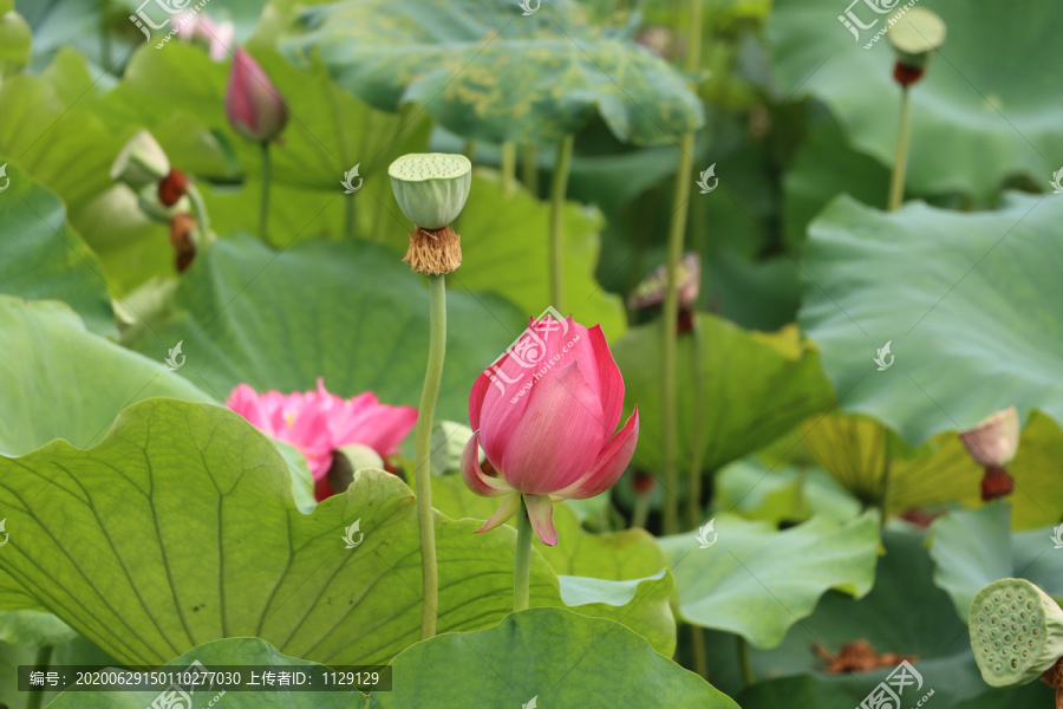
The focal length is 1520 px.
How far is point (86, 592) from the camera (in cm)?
109.3
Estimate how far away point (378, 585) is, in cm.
110.3
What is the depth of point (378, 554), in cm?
108.0
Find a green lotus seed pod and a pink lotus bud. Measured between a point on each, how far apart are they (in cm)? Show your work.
Green lotus seed pod: pixel (431, 187), depth ≈ 90.6 cm
Pink lotus bud: pixel (549, 423), depth ≈ 94.5 cm
Difference in the image plane ≈ 15.9 cm
Depth difference = 94.5 - 90.6 = 3.9 cm
Distance = √(difference in the image plane² + depth difference²) = √(15.9² + 3.9²) = 16.4 cm
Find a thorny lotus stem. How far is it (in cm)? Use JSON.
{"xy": [424, 456], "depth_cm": 96.7}
